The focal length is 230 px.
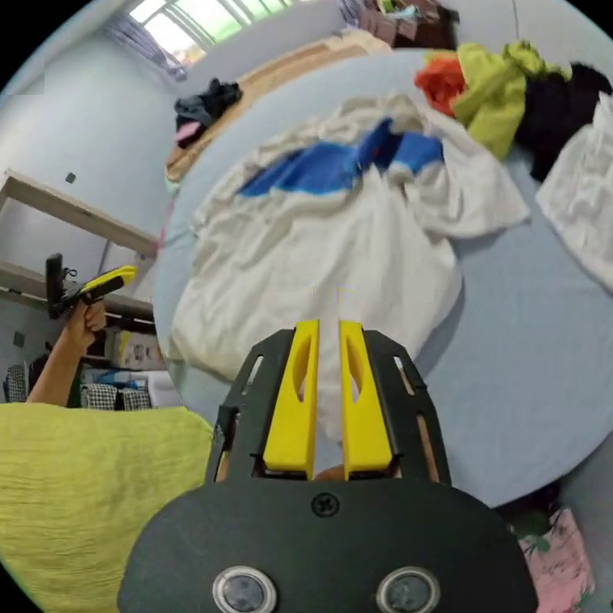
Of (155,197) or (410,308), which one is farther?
(155,197)

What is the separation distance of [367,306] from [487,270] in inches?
10.83

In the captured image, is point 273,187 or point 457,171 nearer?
point 457,171

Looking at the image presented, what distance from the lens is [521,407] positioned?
0.278 meters

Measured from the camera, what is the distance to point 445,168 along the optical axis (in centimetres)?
47.7

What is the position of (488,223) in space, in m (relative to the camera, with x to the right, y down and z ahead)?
(0.407, -0.205, 0.397)

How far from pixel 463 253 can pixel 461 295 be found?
0.322 feet

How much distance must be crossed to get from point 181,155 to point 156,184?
142.8cm

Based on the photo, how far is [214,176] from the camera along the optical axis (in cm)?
94.9

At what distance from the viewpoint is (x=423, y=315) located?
41.8 centimetres

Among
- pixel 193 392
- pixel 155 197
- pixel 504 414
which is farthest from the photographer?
pixel 155 197

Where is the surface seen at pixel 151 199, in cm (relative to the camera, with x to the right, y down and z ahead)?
(-283.3, -199.0, 339.2)

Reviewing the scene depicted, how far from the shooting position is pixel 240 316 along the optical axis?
619 mm

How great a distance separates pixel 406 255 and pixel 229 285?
50.3 centimetres

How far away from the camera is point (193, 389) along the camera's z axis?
2.161 ft

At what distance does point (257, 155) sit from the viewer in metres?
0.787

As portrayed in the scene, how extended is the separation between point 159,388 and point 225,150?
6.228 ft

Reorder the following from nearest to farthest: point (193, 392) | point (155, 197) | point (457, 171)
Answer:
1. point (457, 171)
2. point (193, 392)
3. point (155, 197)

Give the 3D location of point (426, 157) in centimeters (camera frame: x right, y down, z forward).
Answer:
(29.3, -39.5, 46.7)

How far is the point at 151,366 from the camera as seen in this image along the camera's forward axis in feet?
7.698

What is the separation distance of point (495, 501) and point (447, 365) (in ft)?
1.091

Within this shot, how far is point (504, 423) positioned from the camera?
28.6 centimetres

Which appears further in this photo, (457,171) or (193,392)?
(193,392)
